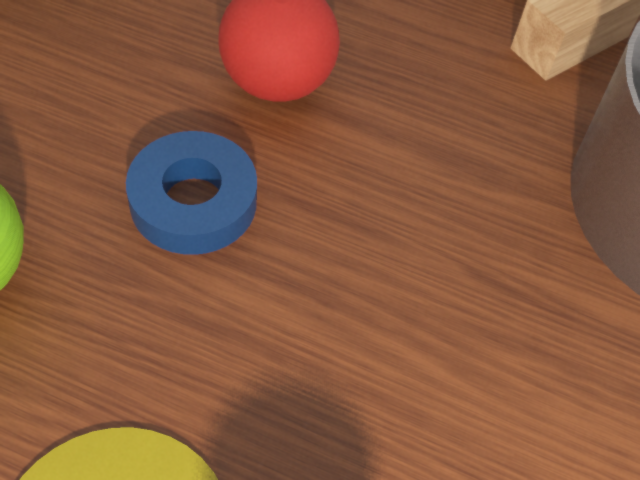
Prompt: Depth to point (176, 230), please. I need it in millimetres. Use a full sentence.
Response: The range from the camera to point (176, 230) is 446 millimeters.

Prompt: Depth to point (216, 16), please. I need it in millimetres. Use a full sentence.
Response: The range from the camera to point (216, 16) is 563 millimeters.

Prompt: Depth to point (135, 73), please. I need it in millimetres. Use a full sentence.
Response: The range from the camera to point (135, 73) is 530 millimeters.

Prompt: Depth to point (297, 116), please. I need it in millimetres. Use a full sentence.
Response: The range from the camera to point (297, 116) is 520 millimeters.

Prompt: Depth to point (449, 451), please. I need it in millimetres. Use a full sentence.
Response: The range from the camera to point (449, 451) is 411 millimeters.

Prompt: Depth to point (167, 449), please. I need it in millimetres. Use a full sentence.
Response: The range from the camera to point (167, 449) is 397 millimeters.

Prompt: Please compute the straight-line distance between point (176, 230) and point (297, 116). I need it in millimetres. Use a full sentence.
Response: As the crow flies, point (176, 230) to point (297, 116) is 119 millimeters.

